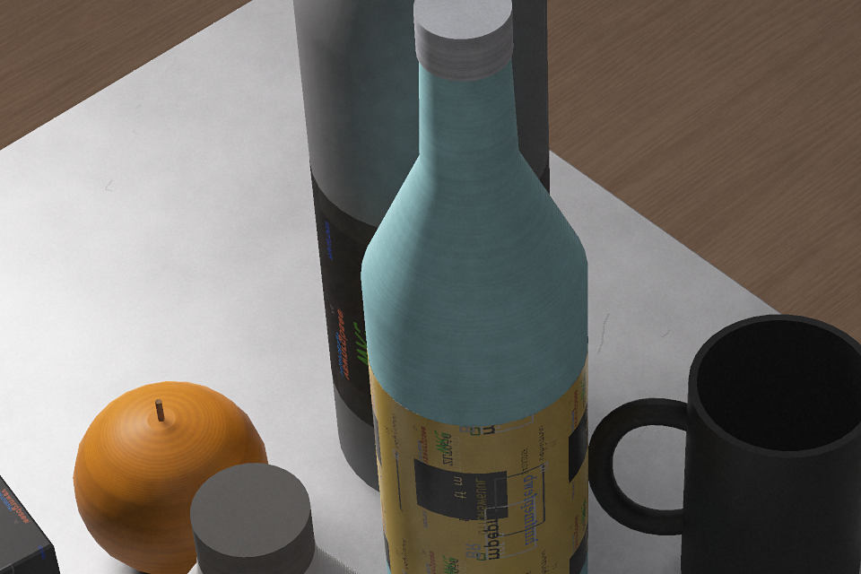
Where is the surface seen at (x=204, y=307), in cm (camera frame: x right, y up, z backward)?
(-9.7, -0.9, -113.8)

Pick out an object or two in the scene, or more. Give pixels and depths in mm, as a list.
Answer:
- mug (745, 484): 943 mm

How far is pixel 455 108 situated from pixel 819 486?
0.22 metres

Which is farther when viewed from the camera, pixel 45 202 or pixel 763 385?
pixel 45 202

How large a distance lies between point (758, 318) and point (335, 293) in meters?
0.16

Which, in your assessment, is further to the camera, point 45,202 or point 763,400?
point 45,202

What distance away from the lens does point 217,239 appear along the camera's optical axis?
116.6cm

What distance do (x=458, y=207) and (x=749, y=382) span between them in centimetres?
19.8

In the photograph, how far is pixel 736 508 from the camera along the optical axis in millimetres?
956

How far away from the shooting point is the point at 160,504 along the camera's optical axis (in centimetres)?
99.1

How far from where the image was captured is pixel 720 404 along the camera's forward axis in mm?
995

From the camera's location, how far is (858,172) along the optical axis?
2178 millimetres

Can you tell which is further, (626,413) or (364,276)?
(626,413)

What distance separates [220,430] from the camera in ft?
3.30

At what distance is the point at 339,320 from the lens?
1006 mm

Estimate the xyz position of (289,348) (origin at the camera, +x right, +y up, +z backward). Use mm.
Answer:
(-60, -26, -1119)

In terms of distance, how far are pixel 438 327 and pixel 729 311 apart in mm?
290

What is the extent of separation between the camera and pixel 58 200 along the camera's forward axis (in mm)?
1187
